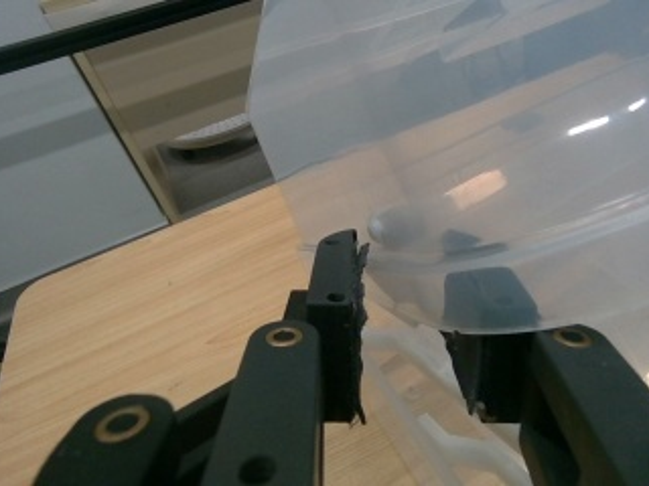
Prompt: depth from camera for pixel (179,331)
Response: Approx. 36 cm

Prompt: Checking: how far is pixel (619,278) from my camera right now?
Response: Approx. 7 cm

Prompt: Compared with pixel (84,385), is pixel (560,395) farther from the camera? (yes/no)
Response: No

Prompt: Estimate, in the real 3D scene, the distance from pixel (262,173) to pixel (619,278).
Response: Approx. 173 cm

